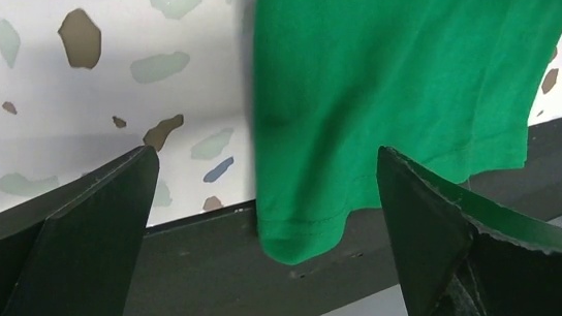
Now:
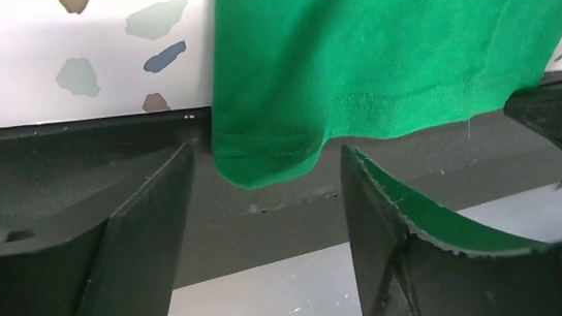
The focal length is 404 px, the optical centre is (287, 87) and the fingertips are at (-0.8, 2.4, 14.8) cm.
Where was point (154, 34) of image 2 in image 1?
[210, 156]
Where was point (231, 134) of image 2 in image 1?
[272, 217]
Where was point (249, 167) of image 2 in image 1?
[289, 246]
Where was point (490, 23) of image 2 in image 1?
[471, 103]
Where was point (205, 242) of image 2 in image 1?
[254, 307]
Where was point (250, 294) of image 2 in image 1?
out of view
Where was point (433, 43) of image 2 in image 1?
[426, 127]
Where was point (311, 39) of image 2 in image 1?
[329, 143]
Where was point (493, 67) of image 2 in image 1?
[480, 134]
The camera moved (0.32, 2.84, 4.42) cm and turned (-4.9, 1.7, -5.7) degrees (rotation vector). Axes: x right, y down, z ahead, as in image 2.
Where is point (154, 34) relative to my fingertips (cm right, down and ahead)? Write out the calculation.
In image 1: (210, 156)
Lens distortion: small
Without the rotation = (210, 156) rotated by (4.9, -1.7, 5.7) degrees = (194, 113)
Parallax in y = 113 - 34 = 79 px
Pixels from centre = 113 - 87 = 26 px
Depth = (focal length * move down - pixels from centre * move ahead) / parallax = (404 * 2.84 - 26 * 4.42) / 79 = (1147.36 - 114.92) / 79 = 1032.44 / 79 = 13.1 cm
Right of the camera = (x - centre x) * depth / focal length = (154 - 287) * 13.1 / 404 = -4.3 cm
Down from the camera = (y - centre y) * depth / focal length = (34 - 87) * 13.1 / 404 = -1.7 cm
From the fingertips = (right, down, depth) - fingertips = (-4.3, -1.7, 13.1) - (-0.8, 2.4, 14.8) = (-3.5, -4.1, -1.7) cm
Between the fingers? no
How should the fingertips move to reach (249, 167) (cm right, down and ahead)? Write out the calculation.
In image 1: (289, 246)
Lens distortion: small
Without the rotation = (289, 246) rotated by (4.9, -1.7, 5.7) degrees = (263, 206)
Parallax in y = 206 - 167 = 39 px
Pixels from centre = 206 - 87 = 119 px
Depth = (focal length * move down - pixels from centre * move ahead) / parallax = (404 * 2.84 - 119 * 4.42) / 39 = (1147.36 - 525.98) / 39 = 621.38 / 39 = 15.9 cm
Right of the camera = (x - centre x) * depth / focal length = (249 - 287) * 15.9 / 404 = -1.5 cm
Down from the camera = (y - centre y) * depth / focal length = (167 - 87) * 15.9 / 404 = 3.1 cm
From the fingertips = (right, down, depth) - fingertips = (-1.5, 3.1, 15.9) - (-0.8, 2.4, 14.8) = (-0.7, 0.7, 1.1) cm
Between the fingers? maybe
